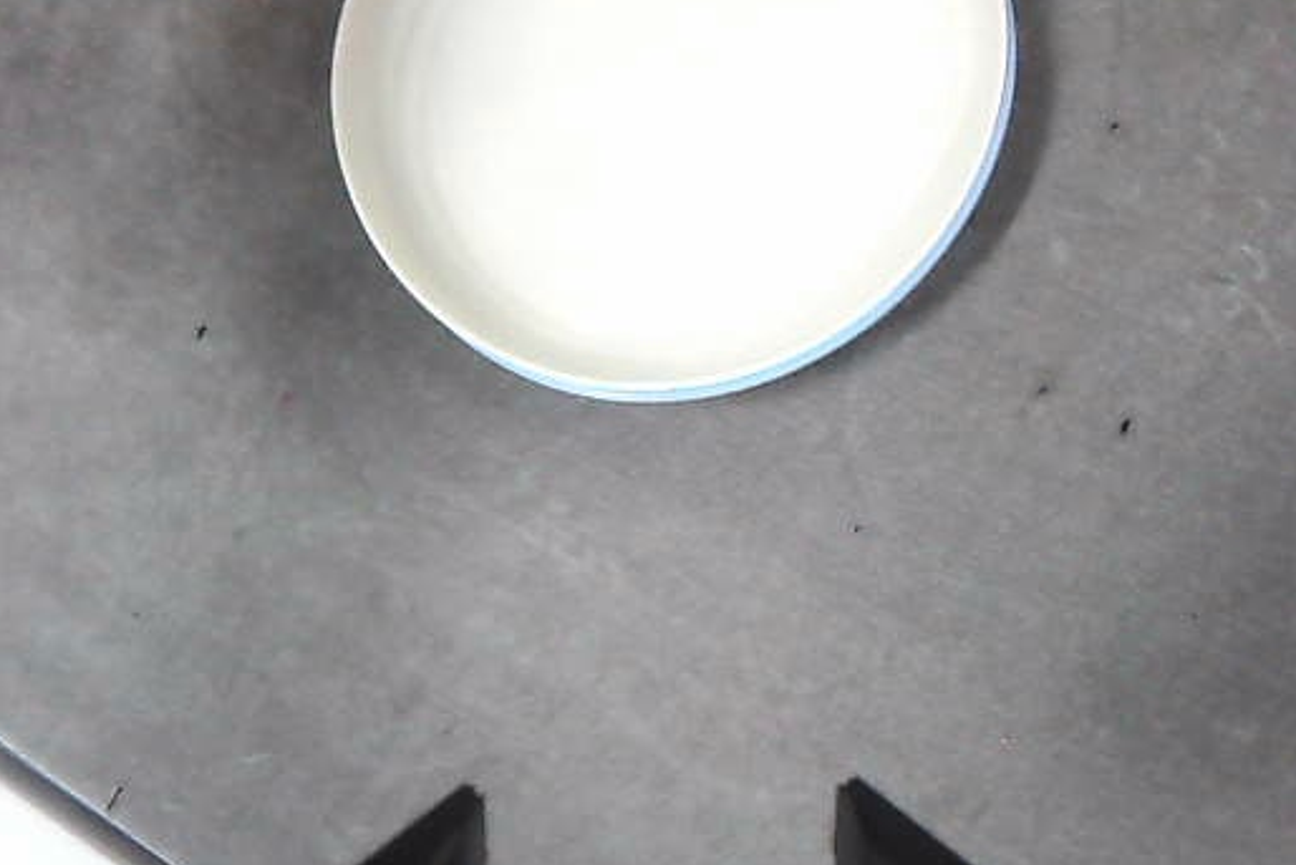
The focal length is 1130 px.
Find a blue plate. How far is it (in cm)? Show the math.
Position in the image: (977, 187)
Edge pixels: (344, 175), (992, 175)
Size in pixels = 992 - 344 = 648 px
True size ≈ 19.8 cm
Distance from the camera = focal length · true size / size in pixels = 1130 · 19.8 / 648 = 34.5 cm
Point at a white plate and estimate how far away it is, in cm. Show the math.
Position in the image: (674, 152)
Edge pixels: (344, 175), (989, 175)
Size in pixels = 989 - 344 = 645 px
True size ≈ 19.7 cm
Distance from the camera = focal length · true size / size in pixels = 1130 · 19.7 / 645 = 34.5 cm
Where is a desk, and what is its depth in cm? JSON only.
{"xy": [1140, 603], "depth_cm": 30.7}
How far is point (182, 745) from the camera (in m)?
0.366
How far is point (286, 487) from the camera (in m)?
0.376
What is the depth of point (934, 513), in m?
0.325
